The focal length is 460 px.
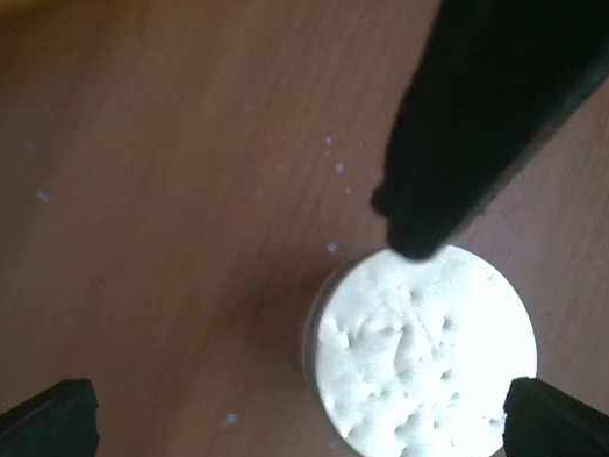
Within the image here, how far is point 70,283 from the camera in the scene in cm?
20.7

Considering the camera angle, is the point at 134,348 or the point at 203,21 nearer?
the point at 134,348

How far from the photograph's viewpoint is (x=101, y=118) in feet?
0.727

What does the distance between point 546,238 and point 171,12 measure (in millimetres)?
232

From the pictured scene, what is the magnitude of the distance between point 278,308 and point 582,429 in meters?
0.160

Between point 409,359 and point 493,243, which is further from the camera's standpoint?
point 493,243

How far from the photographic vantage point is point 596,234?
0.824 ft

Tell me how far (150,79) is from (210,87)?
0.099ft

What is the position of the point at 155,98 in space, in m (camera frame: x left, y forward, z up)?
(0.074, 0.227, 0.065)

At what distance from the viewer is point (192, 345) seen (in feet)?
0.690

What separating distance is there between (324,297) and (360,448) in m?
0.052

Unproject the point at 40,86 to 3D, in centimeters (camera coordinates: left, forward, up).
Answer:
(12.9, 22.0, 6.9)

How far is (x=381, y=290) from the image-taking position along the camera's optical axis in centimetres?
15.6

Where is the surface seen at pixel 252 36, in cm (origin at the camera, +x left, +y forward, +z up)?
(2.7, 24.0, 10.0)

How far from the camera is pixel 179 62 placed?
232 millimetres

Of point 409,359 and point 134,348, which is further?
point 134,348

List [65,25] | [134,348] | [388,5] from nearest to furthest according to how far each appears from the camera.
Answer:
[134,348] < [65,25] < [388,5]

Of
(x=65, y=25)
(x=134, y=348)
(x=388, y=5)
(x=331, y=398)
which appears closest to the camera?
(x=331, y=398)

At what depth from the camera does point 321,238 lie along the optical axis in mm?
228

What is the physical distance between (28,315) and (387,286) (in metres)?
0.162

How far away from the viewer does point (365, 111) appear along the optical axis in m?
0.243

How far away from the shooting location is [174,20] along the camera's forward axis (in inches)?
9.27
